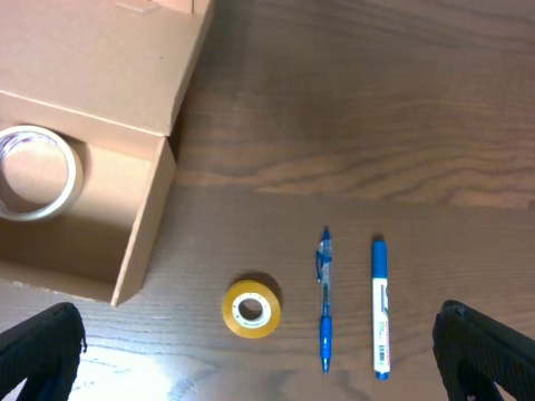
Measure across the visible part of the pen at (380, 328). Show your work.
Actual span ≈ 14.0 cm
Endpoints: (378, 239), (382, 379)
Apparent span = √((382 − 378)² + (379 − 239)²) = 140 px
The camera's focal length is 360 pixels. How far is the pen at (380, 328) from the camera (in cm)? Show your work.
Distance from the camera = focal length × actual span ÷ apparent span = 360 × 14.0 ÷ 140 = 36.0 cm
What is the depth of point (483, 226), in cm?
41.1
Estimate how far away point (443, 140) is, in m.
0.419
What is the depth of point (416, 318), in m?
0.388
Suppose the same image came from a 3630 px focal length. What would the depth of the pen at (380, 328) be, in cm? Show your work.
Distance from the camera = focal length × actual span ÷ apparent span = 3630 × 14.0 ÷ 140 = 363.0 cm
